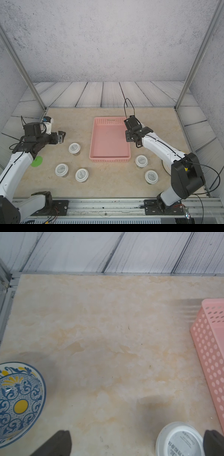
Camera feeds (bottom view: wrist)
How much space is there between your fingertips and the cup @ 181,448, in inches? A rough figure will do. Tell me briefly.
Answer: The cup @ 181,448 sits 6 inches from the gripper's fingertips.
